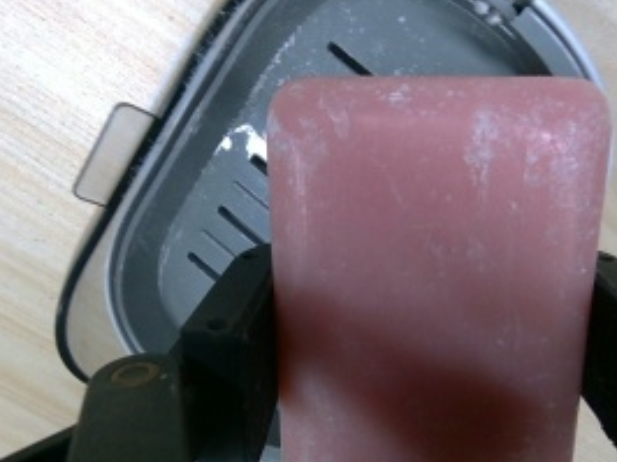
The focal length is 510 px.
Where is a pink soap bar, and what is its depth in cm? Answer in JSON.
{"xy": [437, 172], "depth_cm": 7.2}
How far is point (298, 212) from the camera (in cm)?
7.5
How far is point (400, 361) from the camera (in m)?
0.080
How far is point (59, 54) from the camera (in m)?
0.140
